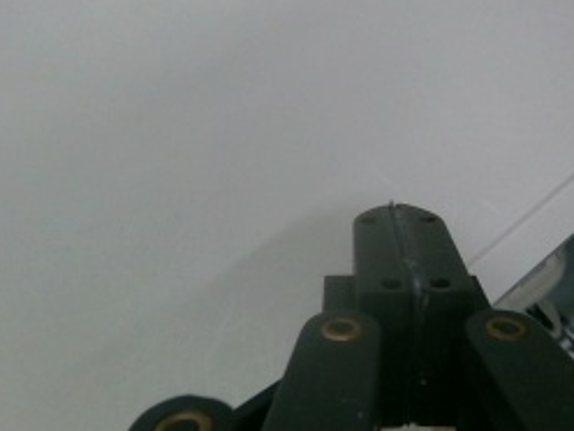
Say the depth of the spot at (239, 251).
About 12.5 centimetres
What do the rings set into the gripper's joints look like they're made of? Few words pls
Brass or similar metal
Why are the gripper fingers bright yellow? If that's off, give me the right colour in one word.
Black
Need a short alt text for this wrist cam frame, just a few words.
Robot gripper over a plain pale surface
